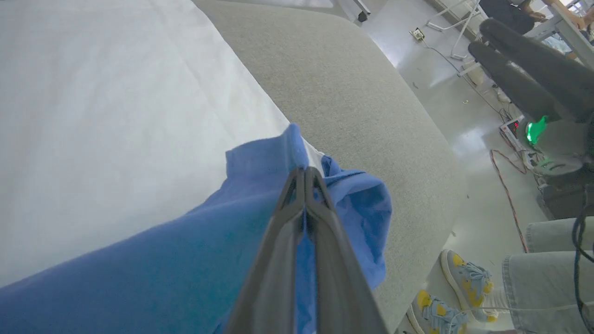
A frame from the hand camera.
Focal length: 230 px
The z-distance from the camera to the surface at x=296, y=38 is 347 mm.
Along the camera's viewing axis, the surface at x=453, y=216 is 317 mm out.
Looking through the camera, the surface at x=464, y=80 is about 2029 mm away.
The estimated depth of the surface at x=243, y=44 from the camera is 283 mm.
